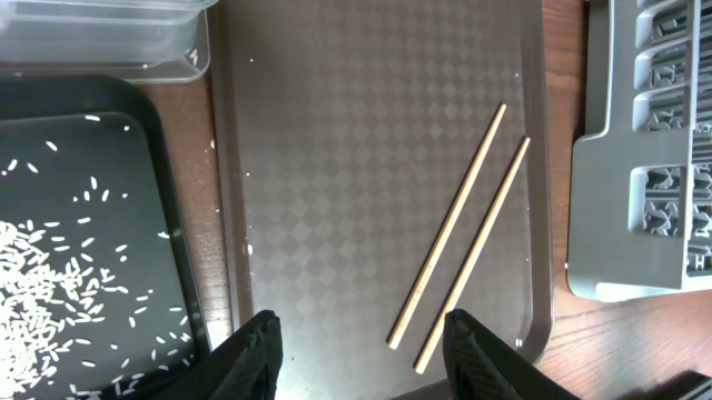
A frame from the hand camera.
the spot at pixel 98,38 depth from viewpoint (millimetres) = 162
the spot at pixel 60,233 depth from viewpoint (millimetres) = 198
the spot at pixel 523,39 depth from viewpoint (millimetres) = 347
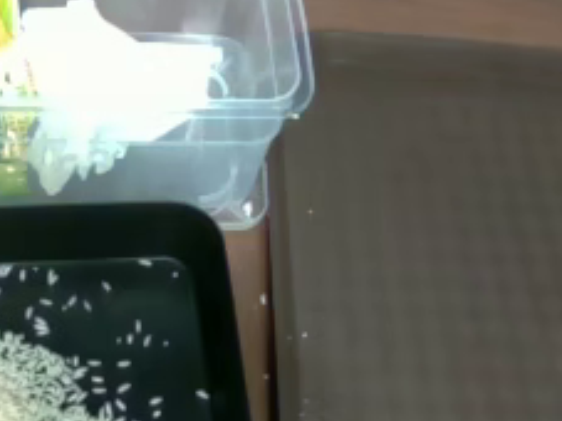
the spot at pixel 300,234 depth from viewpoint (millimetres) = 454
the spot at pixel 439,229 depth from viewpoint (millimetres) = 478
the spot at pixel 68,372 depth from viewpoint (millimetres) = 379
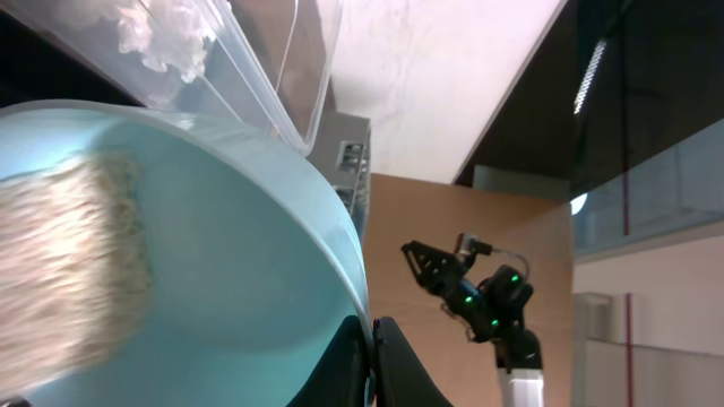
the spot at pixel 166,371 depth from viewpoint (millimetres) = 138
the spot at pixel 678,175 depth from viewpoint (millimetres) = 1681
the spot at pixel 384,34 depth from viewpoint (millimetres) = 623
